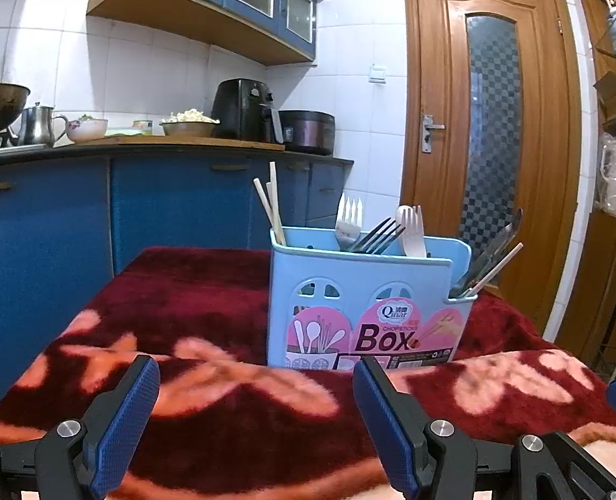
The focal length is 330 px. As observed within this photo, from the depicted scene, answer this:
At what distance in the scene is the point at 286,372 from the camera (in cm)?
25.7

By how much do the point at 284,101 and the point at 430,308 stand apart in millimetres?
1689

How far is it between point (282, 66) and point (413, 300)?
5.790 ft

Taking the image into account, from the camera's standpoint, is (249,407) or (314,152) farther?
(314,152)

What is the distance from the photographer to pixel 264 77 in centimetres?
170.2

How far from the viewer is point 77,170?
0.491 m

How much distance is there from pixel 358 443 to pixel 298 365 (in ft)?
0.320

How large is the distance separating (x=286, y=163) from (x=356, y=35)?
0.929m

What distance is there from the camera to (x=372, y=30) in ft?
4.612

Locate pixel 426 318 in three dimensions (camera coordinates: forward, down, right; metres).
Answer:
(0.270, 0.057, 0.103)

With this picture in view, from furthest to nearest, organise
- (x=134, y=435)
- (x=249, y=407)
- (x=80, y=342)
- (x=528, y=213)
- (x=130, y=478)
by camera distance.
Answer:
(x=528, y=213)
(x=80, y=342)
(x=249, y=407)
(x=130, y=478)
(x=134, y=435)

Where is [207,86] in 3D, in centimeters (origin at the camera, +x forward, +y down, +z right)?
(135.3, -76.2, -43.4)

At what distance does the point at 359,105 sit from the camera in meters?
1.538

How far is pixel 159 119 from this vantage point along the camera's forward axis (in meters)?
1.168

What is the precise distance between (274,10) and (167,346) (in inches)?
56.66

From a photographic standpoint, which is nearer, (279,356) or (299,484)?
(299,484)

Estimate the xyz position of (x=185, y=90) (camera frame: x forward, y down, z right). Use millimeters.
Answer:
(1248, -699, -500)

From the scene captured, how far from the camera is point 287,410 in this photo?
0.691ft

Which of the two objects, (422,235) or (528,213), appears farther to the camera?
(528,213)

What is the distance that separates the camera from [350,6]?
4.637 feet

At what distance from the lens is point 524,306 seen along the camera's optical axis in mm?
1343

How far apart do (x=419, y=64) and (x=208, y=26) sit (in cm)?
95.7

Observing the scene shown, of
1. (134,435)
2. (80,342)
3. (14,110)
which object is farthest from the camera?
(14,110)
